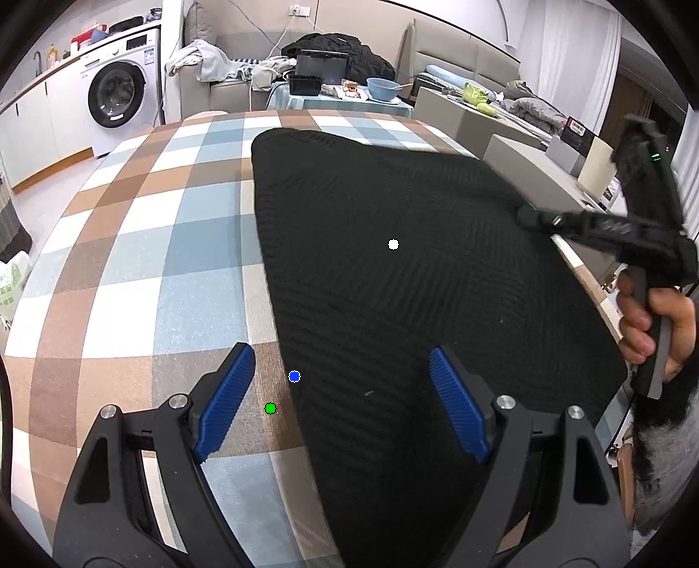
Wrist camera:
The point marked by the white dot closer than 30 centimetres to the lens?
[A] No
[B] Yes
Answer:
B
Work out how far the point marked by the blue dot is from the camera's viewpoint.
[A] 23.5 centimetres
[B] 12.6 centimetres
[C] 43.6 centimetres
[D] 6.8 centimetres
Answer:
B
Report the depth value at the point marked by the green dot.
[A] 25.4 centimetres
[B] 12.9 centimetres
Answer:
B
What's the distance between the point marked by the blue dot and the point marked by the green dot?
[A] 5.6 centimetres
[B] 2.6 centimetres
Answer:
B
